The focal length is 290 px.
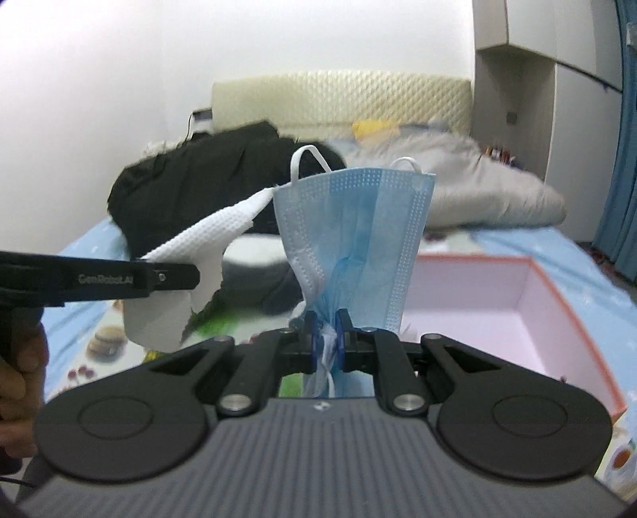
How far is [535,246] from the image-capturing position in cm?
68.4

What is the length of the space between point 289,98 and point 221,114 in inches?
20.11

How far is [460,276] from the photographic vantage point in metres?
0.469

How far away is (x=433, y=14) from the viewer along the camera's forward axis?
1.467 meters

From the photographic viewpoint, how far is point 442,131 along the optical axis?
1394 mm

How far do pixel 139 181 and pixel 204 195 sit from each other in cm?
20.5

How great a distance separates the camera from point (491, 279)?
1.514ft

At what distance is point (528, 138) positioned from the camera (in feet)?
5.212

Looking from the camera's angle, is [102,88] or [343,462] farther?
[102,88]

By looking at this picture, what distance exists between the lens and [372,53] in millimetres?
1667

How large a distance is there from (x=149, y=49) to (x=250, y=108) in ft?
3.096

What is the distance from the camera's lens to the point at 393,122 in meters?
1.636

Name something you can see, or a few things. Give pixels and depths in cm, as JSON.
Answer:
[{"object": "shallow pink cardboard box", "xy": [529, 314], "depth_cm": 42.1}]

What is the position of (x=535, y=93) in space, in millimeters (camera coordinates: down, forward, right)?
(-1009, 1386, 1400)

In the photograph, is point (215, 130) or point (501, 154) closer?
point (501, 154)

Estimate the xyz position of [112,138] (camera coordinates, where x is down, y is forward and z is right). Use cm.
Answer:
(-65.3, 137.1, -128.6)

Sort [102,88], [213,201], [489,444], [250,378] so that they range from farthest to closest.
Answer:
[102,88] > [213,201] > [250,378] > [489,444]

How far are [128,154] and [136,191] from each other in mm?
1292
